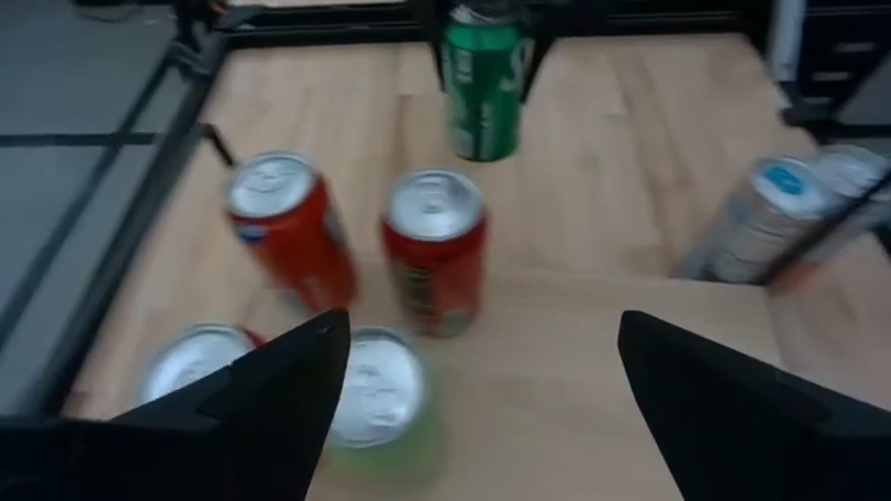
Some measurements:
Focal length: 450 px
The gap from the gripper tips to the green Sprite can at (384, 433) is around 4.1 inches.
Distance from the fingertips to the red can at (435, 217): 5.8 inches.
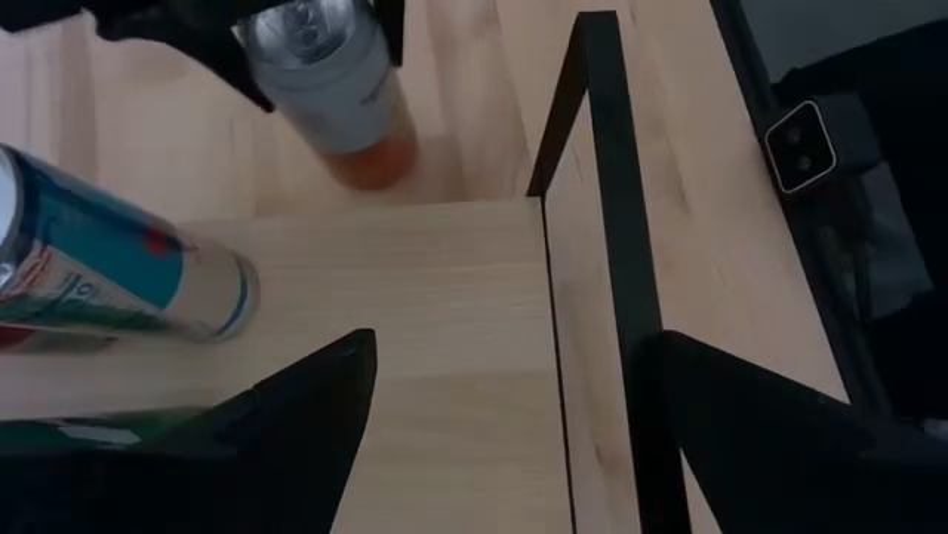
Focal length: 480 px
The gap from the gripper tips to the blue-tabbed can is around 5.7 inches.
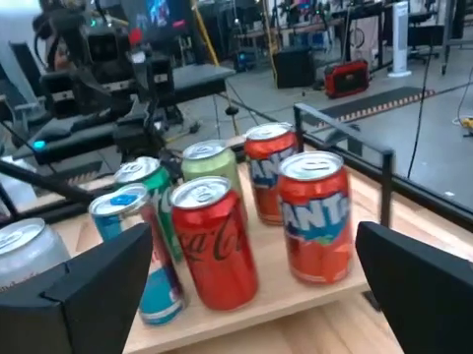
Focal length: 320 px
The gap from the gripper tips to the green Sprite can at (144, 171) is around 10.3 inches.
